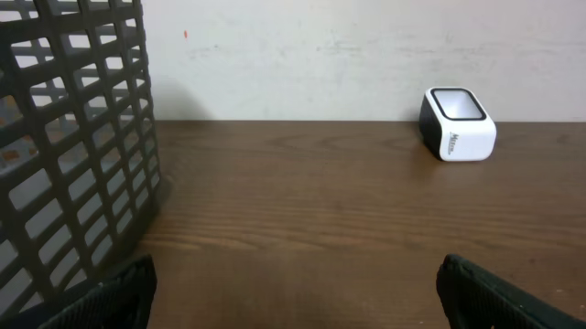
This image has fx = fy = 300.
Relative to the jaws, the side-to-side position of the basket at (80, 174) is 15.0 centimetres to the left.
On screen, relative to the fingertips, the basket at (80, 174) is higher.
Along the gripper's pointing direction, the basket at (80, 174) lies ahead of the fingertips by 11.2 centimetres.
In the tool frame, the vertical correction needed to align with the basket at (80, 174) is 2.5 centimetres down.
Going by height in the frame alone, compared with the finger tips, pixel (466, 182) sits higher.
